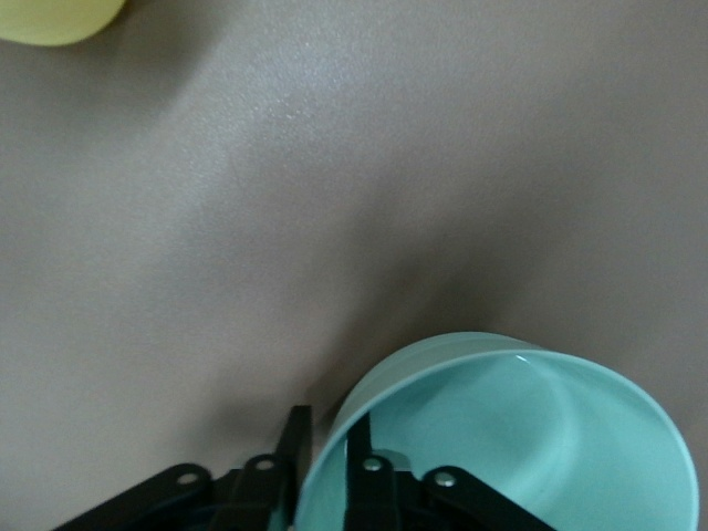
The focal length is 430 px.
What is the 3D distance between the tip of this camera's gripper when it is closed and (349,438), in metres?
0.030

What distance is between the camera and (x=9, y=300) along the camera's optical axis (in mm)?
145

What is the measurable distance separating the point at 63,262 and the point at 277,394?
0.281 feet

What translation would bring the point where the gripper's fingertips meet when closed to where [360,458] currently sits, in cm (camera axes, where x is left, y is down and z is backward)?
(-1.1, -0.8, 4.1)

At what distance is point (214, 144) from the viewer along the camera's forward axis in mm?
137

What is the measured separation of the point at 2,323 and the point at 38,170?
5.5 cm

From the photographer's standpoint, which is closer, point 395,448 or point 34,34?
point 34,34

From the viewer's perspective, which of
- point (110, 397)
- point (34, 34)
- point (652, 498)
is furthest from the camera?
point (110, 397)

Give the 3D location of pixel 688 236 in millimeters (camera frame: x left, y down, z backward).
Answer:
(-119, -12, -152)

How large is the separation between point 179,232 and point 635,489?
0.550ft

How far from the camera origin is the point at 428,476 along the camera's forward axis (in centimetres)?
11.2

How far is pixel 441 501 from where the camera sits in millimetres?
103

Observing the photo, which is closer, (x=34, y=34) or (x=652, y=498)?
(x=34, y=34)

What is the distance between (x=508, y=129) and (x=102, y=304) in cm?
15.0

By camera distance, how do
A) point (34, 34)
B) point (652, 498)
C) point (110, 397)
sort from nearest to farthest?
point (34, 34)
point (652, 498)
point (110, 397)

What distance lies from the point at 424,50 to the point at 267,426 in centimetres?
14.1

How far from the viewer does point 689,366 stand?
0.164 metres

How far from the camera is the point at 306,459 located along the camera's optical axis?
0.479 ft

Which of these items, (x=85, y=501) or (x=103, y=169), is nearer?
(x=103, y=169)

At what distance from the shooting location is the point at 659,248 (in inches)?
6.02

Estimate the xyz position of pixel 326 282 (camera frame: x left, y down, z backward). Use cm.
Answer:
(1.1, 0.4, -14.9)

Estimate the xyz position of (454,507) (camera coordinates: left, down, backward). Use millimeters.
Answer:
(-23, 56, -100)

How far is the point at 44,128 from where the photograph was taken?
13.3 centimetres

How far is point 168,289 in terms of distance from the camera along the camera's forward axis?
147 mm

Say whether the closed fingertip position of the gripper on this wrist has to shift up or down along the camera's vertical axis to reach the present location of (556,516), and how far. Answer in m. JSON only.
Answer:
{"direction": "down", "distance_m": 0.025}

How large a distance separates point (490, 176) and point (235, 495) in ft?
0.395

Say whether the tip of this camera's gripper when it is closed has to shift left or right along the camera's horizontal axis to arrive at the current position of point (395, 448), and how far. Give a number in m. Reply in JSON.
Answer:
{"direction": "right", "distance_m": 0.024}
